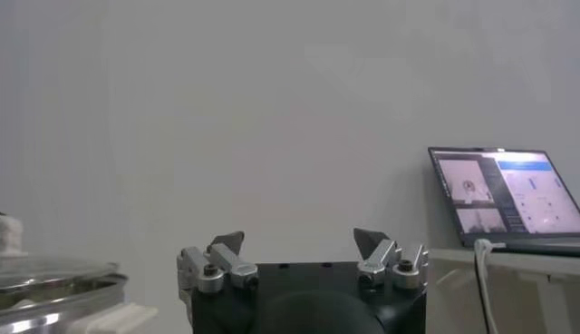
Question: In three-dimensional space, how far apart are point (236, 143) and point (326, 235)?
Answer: My estimate is 29.0 centimeters.

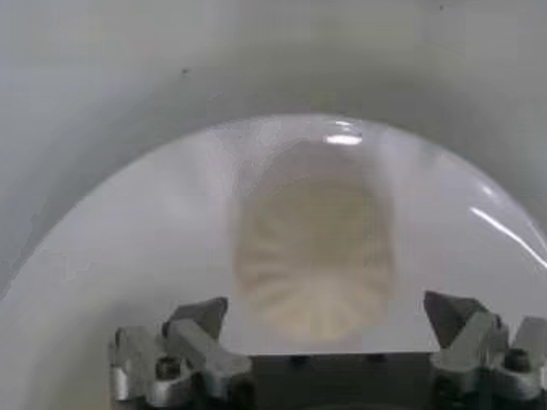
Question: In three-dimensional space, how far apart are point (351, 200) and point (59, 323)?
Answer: My estimate is 15.2 centimeters.

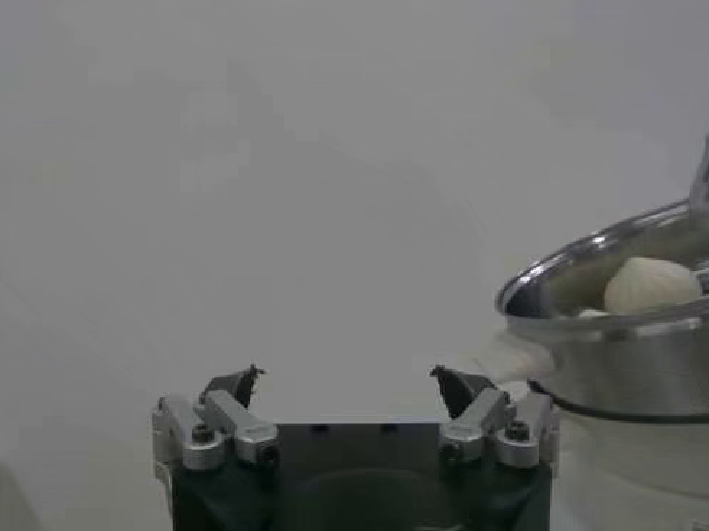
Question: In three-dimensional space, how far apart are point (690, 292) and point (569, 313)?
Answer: My estimate is 9.8 centimeters.

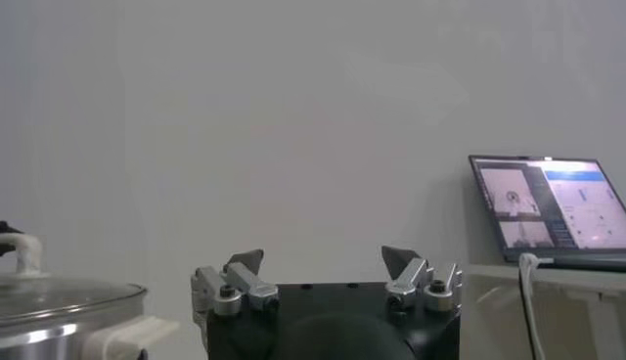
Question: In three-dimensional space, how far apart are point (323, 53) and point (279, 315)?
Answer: My estimate is 70.2 centimeters.

